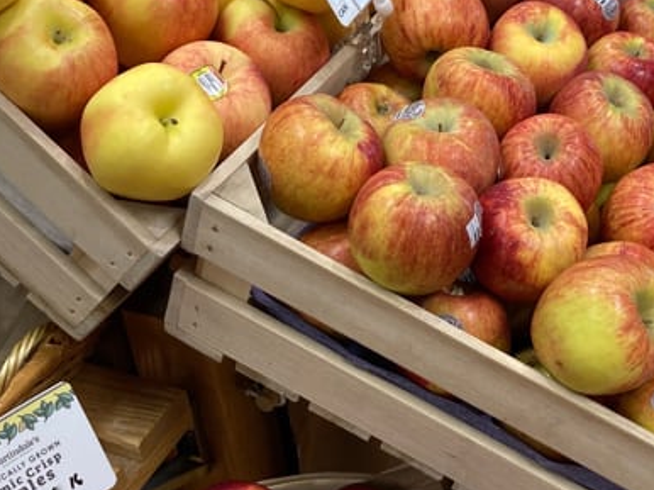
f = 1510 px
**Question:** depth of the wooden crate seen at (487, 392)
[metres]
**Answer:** 0.812m

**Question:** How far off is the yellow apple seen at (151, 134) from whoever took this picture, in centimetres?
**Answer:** 79.6cm

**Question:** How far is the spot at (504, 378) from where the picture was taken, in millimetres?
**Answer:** 805mm

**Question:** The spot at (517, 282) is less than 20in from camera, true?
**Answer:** Nope

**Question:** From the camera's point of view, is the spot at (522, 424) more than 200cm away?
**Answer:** Nope

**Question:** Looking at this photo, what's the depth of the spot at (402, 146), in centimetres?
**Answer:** 85.9cm

